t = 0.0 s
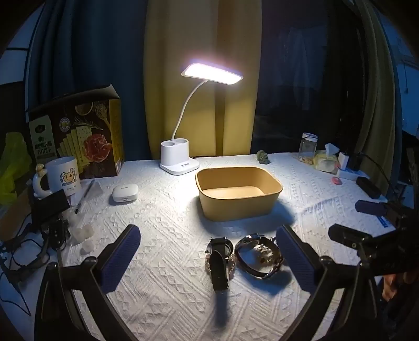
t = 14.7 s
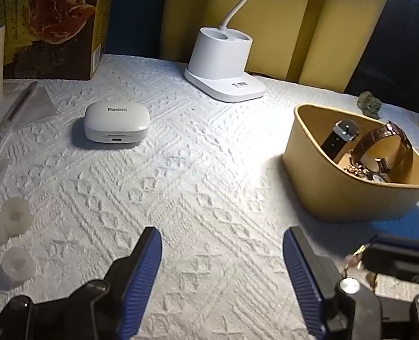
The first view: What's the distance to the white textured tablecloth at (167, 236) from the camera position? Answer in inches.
9.6 inches.
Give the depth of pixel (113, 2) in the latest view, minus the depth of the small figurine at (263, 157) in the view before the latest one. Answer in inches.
-6.4 inches.
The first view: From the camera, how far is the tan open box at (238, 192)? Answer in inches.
14.1 inches.
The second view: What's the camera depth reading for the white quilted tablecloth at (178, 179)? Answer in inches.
8.6 inches.
